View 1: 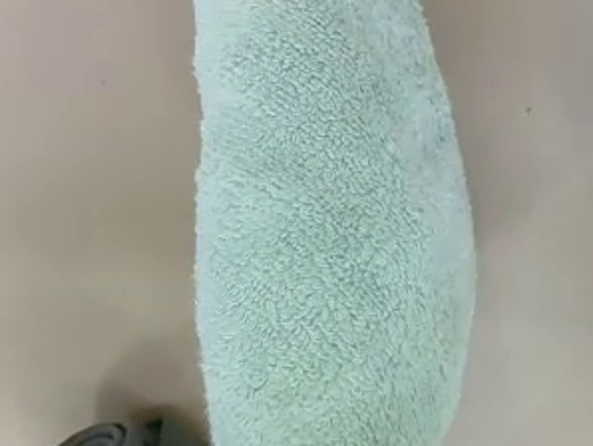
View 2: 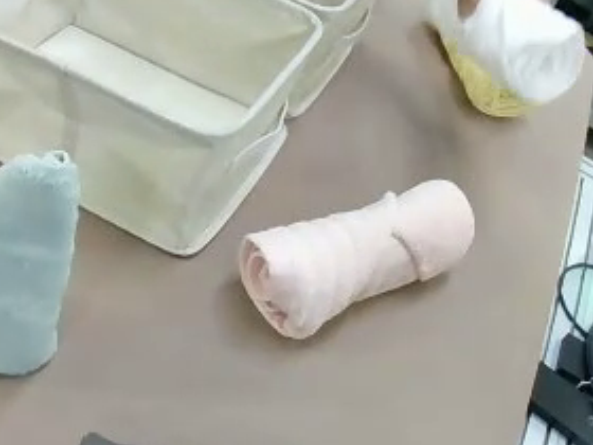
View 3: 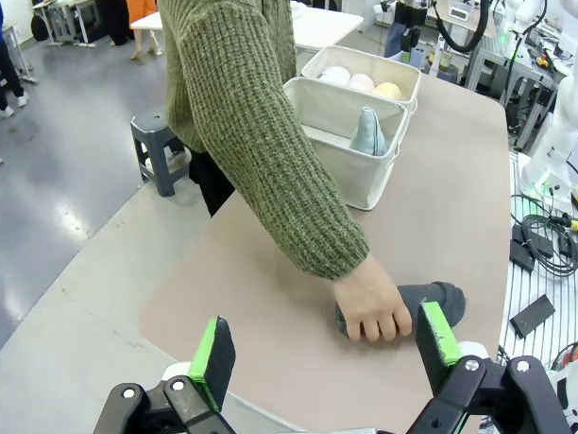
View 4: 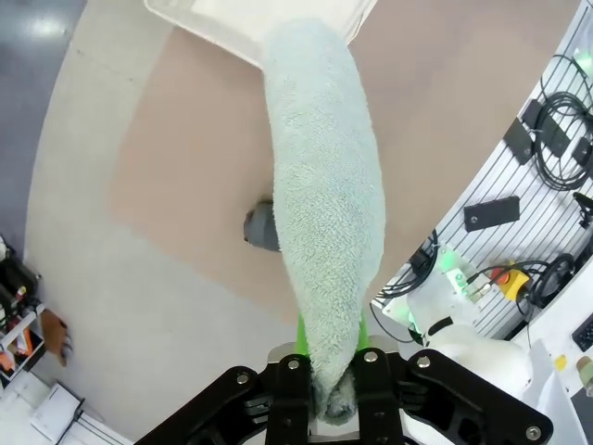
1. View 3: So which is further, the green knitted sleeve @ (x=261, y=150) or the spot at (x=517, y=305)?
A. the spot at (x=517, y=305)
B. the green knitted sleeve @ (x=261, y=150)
A.
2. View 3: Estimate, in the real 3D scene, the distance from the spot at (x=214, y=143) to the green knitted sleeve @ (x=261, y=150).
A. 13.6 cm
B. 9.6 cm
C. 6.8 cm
C.
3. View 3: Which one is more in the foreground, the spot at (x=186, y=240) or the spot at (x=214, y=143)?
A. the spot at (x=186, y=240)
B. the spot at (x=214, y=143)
B.
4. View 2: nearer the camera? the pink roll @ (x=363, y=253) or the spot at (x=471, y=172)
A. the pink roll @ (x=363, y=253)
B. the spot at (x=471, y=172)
A.
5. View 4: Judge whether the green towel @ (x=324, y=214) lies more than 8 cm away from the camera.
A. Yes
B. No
A.
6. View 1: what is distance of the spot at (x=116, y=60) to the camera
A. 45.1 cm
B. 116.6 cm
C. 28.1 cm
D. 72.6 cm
C.
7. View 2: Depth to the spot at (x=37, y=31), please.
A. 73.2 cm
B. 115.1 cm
A.
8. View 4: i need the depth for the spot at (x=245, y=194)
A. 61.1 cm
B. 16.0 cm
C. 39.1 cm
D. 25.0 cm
A.
